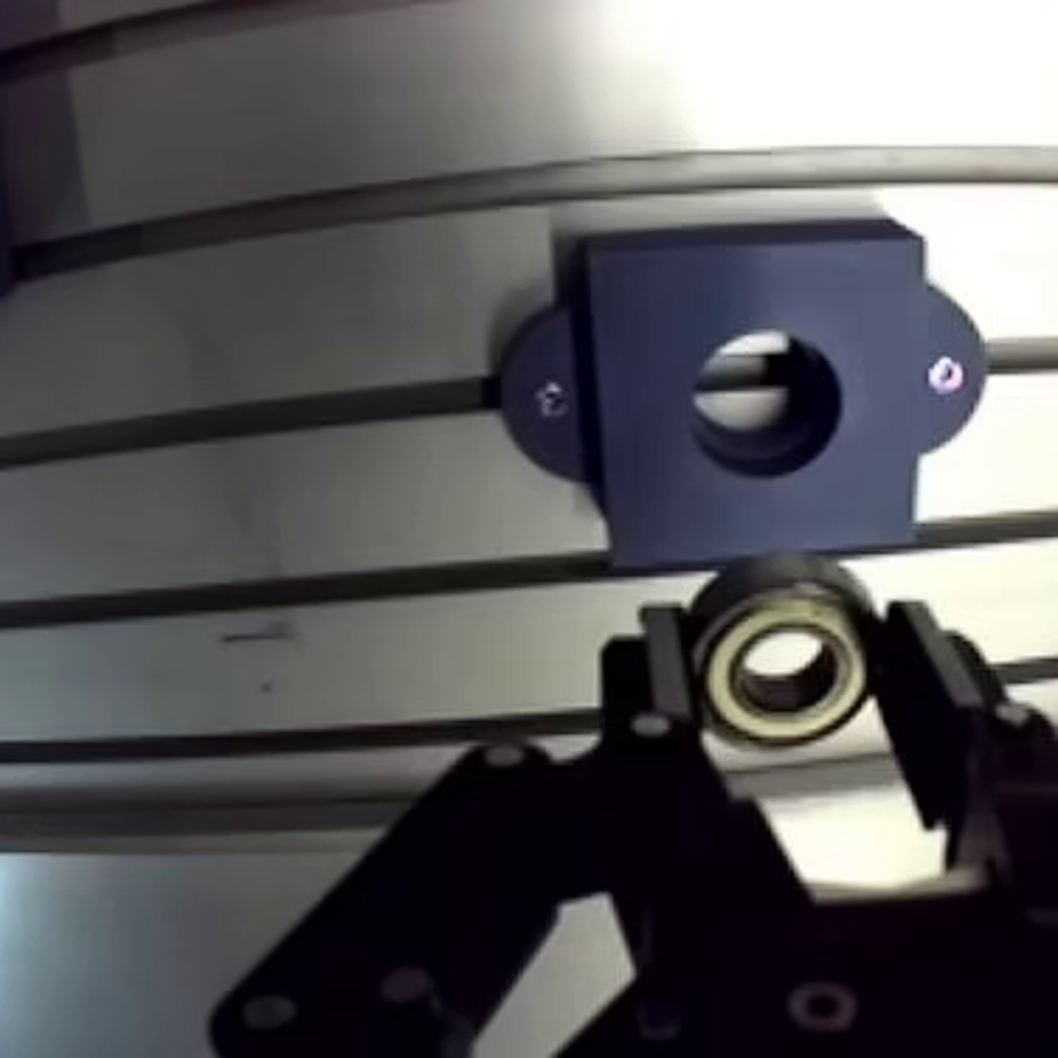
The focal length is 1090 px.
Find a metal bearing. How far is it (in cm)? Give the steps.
Position in the image: (789, 592)
Opposite edges: (780, 558), (780, 744)
Apparent span = 744 − 558 = 186 px
True span ≈ 3.1 cm
Depth = focal length × true span / apparent span = 1090 × 3.1 / 186 = 18.2 cm
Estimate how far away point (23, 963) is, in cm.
33.4
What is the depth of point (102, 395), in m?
0.254
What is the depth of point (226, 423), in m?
0.267
